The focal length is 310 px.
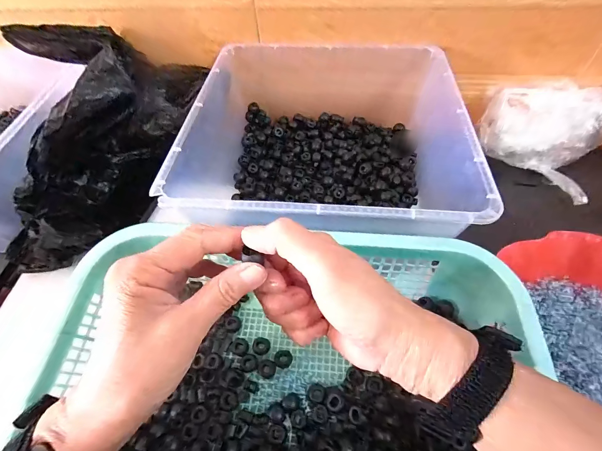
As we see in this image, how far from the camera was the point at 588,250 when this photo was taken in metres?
0.331

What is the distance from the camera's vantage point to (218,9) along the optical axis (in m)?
0.406

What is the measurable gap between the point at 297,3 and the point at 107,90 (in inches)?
10.31

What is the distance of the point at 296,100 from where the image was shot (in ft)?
1.584

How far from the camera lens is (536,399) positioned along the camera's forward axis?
6.30 inches

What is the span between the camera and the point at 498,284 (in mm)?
263

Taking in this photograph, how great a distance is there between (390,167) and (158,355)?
36.2 centimetres

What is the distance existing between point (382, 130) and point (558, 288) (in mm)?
304

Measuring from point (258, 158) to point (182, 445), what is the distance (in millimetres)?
355

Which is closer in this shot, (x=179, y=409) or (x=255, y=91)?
(x=179, y=409)

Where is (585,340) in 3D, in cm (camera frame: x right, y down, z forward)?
(28.3, 11.5, 30.6)

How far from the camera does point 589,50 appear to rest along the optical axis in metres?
0.404

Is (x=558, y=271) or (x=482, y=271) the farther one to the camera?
(x=558, y=271)

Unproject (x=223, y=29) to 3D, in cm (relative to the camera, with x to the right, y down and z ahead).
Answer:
(-10.8, -27.2, 42.6)

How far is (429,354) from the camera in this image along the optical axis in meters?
0.164

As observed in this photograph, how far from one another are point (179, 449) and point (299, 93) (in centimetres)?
46.3

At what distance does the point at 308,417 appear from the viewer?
0.916ft

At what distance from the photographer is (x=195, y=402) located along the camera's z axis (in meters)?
0.290

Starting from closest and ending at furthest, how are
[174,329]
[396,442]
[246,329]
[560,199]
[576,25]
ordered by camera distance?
[174,329], [396,442], [246,329], [576,25], [560,199]

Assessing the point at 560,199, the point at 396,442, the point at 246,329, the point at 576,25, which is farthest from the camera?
the point at 560,199

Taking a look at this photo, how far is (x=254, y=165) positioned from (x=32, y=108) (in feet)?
0.908

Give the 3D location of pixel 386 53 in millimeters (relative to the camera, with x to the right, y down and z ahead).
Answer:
(119, -239, 426)
